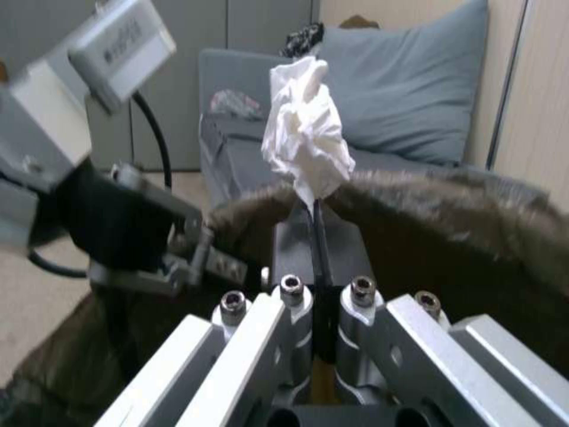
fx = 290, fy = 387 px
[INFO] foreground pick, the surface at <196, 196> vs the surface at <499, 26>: the surface at <499, 26>
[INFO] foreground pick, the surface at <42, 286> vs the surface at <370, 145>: the surface at <42, 286>
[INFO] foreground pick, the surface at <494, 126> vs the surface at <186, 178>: the surface at <494, 126>
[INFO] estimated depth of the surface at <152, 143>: 164.1 cm
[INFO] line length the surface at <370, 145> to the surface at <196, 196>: 86.5 cm
